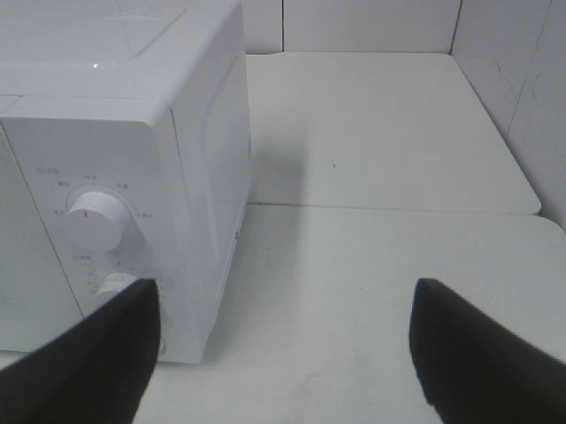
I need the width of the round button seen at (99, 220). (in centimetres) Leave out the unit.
3.5
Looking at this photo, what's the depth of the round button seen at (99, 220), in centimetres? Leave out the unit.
27.9
